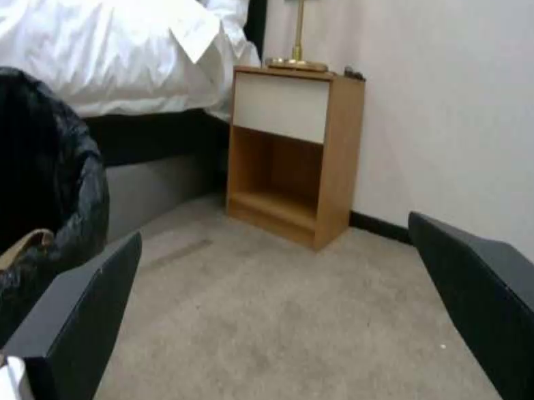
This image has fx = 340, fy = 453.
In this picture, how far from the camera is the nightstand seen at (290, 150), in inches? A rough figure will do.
About 58 in
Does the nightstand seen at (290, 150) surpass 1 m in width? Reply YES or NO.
NO
